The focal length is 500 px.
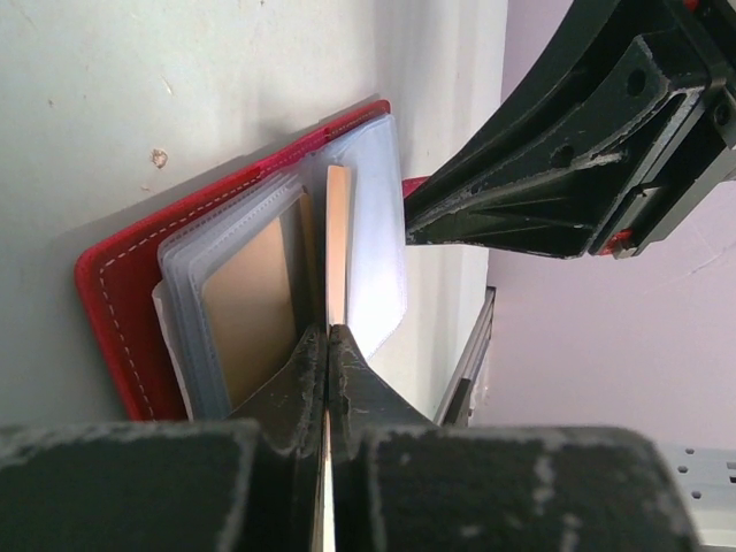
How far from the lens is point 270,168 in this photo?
13.2 cm

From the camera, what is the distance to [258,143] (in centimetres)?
12.9

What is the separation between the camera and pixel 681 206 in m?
0.19

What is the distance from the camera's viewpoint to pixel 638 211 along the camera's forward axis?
0.20 meters

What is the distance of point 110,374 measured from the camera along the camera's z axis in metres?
0.09

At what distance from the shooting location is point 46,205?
0.248 ft

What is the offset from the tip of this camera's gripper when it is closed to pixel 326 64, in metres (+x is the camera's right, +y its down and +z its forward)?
(-0.002, -0.087, 0.011)

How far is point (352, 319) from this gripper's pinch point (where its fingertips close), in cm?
2.5

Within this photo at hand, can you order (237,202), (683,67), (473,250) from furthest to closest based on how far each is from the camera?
(473,250)
(683,67)
(237,202)

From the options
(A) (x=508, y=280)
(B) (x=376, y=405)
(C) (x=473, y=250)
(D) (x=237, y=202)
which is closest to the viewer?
(B) (x=376, y=405)

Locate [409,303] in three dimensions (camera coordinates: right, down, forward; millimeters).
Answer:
(24, 16, 296)

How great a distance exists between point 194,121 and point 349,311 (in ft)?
0.27

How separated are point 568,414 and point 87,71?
0.78m

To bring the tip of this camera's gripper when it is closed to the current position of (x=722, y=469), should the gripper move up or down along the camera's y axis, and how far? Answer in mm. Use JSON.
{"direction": "down", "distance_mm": 113}

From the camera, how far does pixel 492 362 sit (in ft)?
2.46

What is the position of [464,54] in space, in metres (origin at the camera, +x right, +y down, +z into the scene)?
(0.067, -0.156, 0.353)

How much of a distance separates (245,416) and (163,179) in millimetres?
52

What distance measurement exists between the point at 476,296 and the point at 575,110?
0.40 metres

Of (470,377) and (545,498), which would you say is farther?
(470,377)

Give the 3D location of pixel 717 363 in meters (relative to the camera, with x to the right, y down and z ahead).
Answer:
(0.431, 0.109, 0.639)

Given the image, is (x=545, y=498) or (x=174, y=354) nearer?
(x=545, y=498)

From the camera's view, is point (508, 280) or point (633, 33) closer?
point (633, 33)

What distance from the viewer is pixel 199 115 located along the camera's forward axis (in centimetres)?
10.7

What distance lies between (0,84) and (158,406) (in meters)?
0.07

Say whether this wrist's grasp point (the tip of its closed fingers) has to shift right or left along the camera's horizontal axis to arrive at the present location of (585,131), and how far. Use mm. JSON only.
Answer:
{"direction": "right", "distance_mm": 84}

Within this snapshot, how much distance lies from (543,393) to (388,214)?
63.1cm

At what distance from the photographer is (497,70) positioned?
50.5 cm
